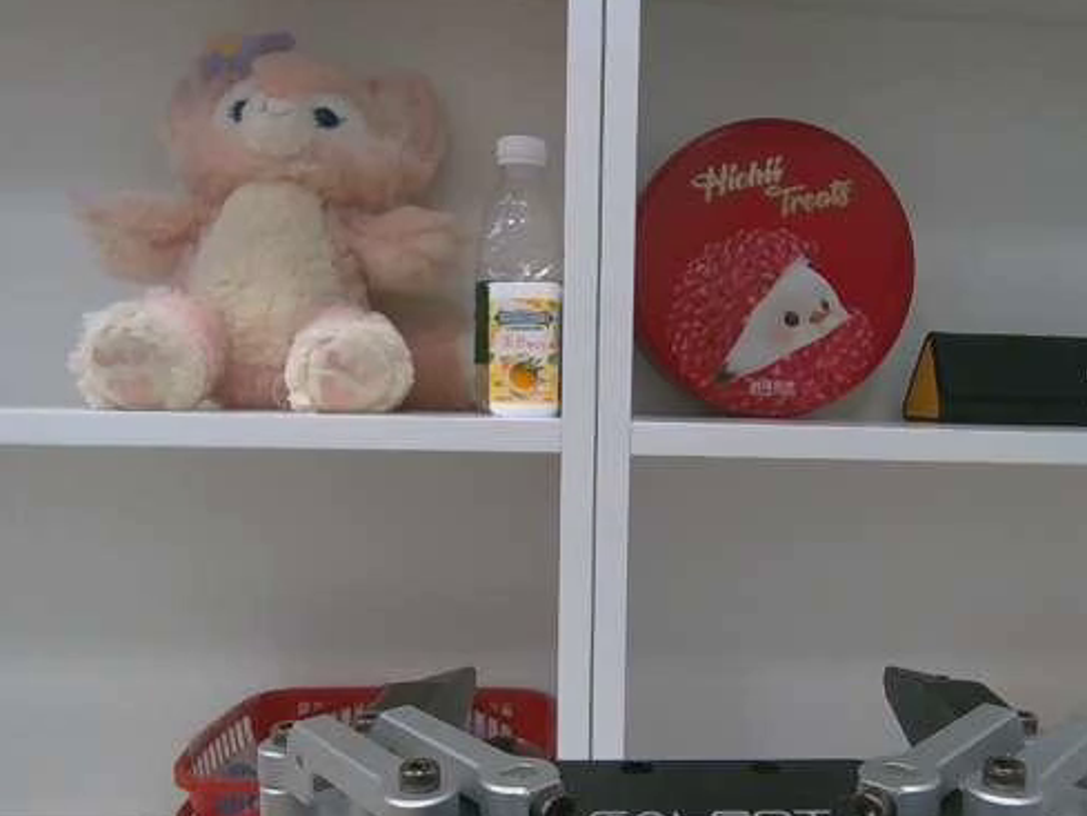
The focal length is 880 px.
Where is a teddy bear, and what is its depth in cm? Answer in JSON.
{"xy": [305, 158], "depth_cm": 58.0}
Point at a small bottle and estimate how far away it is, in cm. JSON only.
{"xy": [516, 281], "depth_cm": 55.6}
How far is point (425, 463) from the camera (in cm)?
71.4
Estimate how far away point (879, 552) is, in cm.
74.7
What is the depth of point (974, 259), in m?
0.722
